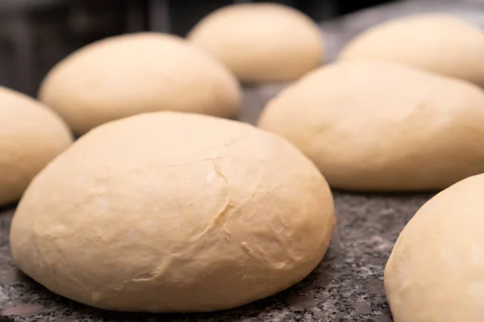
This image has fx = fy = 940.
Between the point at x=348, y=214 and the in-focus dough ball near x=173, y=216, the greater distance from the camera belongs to the point at x=348, y=214.
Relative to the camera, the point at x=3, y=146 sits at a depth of 23.9 inches.
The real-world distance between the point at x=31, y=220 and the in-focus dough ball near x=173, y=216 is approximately 3.3 inches.
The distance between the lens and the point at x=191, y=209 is 18.6 inches.
